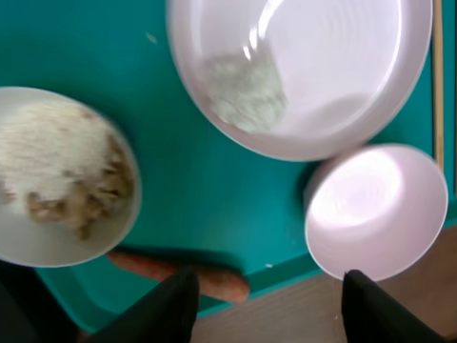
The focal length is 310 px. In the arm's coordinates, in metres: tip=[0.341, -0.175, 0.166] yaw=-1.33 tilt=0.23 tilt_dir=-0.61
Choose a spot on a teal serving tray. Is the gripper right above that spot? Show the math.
Teal serving tray: pixel (78, 48)
Going straight down, the gripper lands at: (235, 152)
Error right in the picture ~ -0.106 m
Error up in the picture ~ 0.077 m
Picture right, in the arm's axes = (cos(yaw), sin(yaw)) = (cos(-1.33), sin(-1.33)) = (0.238, -0.971)
Picture up, in the arm's axes = (-sin(yaw), cos(yaw)) = (0.971, 0.238)
Move = error right * picture right + error up * picture up = -0.106 * (0.238, -0.971) + 0.077 * (0.971, 0.238) = (0.050, 0.121) m
Target = tip + move = (0.341, -0.175) + (0.050, 0.121) = (0.391, -0.054) m
Distance to move = sqrt(0.050**2 + 0.121**2) = 0.131 m
Lined up (within 0.02 m)? 0.131 >= 0.02, so no
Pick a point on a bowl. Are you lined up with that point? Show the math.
Bowl: pixel (377, 191)
Going straight down, the gripper lands at: (235, 152)
Error right in the picture ~ 0.131 m
Error up in the picture ~ -0.040 m
Picture right, in the arm's axes = (cos(yaw), sin(yaw)) = (cos(-1.33), sin(-1.33)) = (0.238, -0.971)
Picture up, in the arm's axes = (-sin(yaw), cos(yaw)) = (0.971, 0.238)
Move = error right * picture right + error up * picture up = 0.131 * (0.238, -0.971) + (-0.040) * (0.971, 0.238) = (-0.008, -0.137) m
Target = tip + move = (0.341, -0.175) + (-0.008, -0.137) = (0.333, -0.312) m
Distance to move = sqrt((-0.008)**2 + (-0.137)**2) = 0.137 m
Lined up (within 0.02 m)? 0.137 >= 0.02, so no
